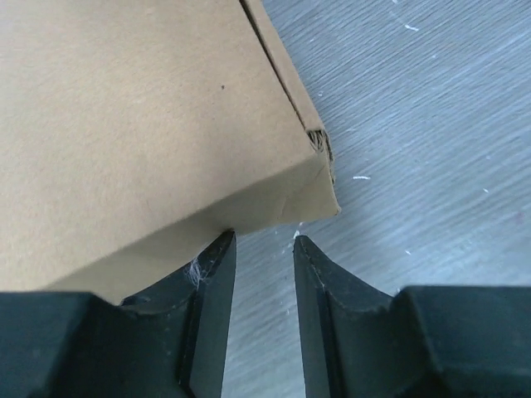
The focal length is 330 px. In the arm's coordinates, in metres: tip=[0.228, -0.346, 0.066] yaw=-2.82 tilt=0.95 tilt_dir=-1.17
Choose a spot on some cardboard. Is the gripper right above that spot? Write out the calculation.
Cardboard: at (163, 128)
Spot straight below the gripper: (271, 233)
Offset right in the picture: about -0.036 m
Offset up in the picture: about 0.044 m
Picture right, in the arm's axes = (cos(yaw), sin(yaw)) = (cos(-2.82), sin(-2.82)) = (-0.949, -0.316)
Picture up, in the arm's axes = (-sin(yaw), cos(yaw)) = (0.316, -0.949)
Move = offset right * picture right + offset up * picture up = -0.036 * (-0.949, -0.316) + 0.044 * (0.316, -0.949) = (0.048, -0.030) m
New position = tip + move = (0.228, -0.346) + (0.048, -0.030) = (0.276, -0.376) m
Length of the move = sqrt(0.048^2 + (-0.030)^2) = 0.057 m
Lined up (within 0.02 m)? 0.057 >= 0.02, so no
